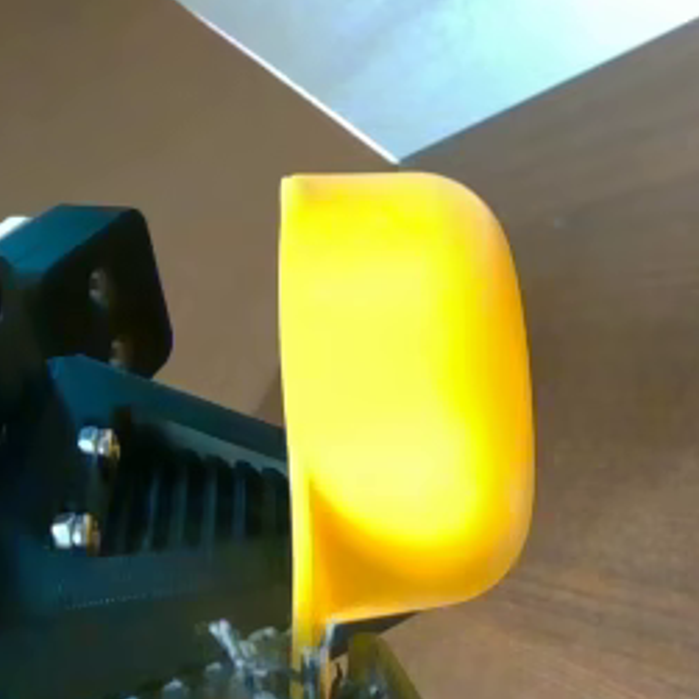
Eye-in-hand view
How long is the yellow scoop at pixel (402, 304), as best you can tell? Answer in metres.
Approx. 0.052 m
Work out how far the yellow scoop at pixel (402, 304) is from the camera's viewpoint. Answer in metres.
Approx. 0.101 m
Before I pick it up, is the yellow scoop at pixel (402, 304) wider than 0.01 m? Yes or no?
Yes
